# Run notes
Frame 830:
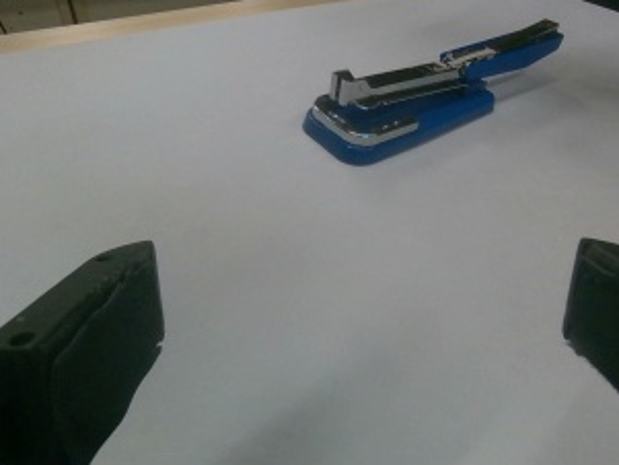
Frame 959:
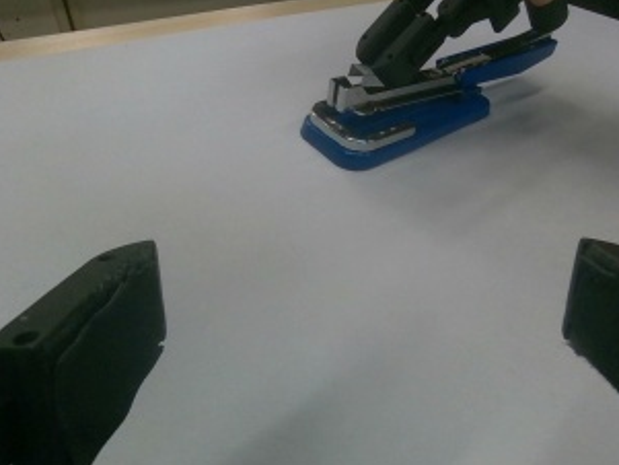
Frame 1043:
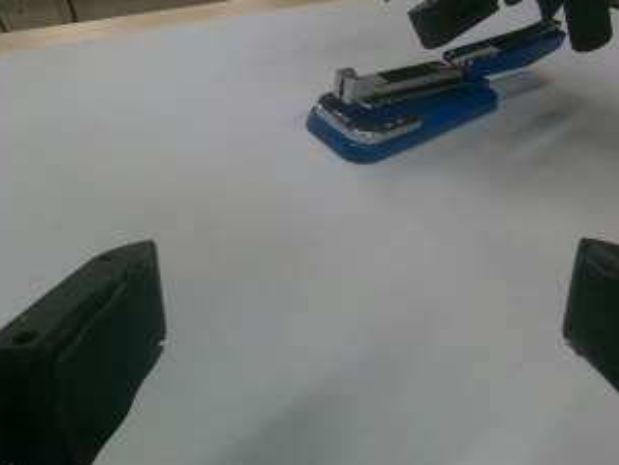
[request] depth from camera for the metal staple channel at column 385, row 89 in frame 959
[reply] 26.1 cm
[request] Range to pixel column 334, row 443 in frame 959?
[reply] 14.6 cm
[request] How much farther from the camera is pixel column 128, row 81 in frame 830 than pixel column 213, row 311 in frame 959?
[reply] 12.4 cm
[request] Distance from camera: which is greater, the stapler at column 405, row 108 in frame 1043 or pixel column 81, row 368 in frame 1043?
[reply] The stapler at column 405, row 108 in frame 1043
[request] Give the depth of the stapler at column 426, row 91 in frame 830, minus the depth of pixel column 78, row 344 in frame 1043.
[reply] 20.6 cm
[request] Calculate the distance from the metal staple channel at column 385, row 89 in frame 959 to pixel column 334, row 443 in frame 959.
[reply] 19.5 cm
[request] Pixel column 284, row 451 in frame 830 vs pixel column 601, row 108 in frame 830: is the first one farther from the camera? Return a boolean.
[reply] False
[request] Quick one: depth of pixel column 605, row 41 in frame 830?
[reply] 42.7 cm
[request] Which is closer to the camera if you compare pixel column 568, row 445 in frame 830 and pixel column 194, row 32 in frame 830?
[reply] Pixel column 568, row 445 in frame 830
